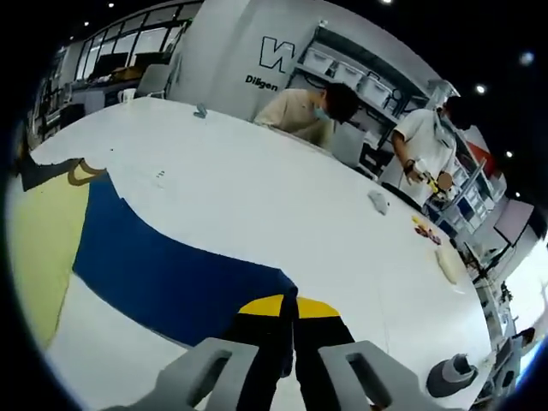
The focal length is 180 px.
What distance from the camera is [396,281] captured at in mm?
363

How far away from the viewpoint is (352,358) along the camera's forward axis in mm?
50

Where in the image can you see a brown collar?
[79,171]

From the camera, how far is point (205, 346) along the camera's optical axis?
2.09 inches

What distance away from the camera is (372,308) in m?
0.285

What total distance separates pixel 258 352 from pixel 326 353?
26 millimetres

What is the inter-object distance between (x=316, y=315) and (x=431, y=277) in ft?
1.889

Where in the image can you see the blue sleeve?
(163, 270)

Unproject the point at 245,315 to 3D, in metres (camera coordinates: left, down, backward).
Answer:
(0.019, 0.052, -0.082)

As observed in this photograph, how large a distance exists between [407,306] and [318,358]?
1.305ft

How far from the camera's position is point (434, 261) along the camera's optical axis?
49.2cm

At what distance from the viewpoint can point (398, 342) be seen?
0.725 feet

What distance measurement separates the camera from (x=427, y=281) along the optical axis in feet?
1.267

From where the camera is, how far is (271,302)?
0.097m

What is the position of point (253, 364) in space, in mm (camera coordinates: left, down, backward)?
(11, 55, -49)

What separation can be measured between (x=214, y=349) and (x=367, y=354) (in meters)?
0.060
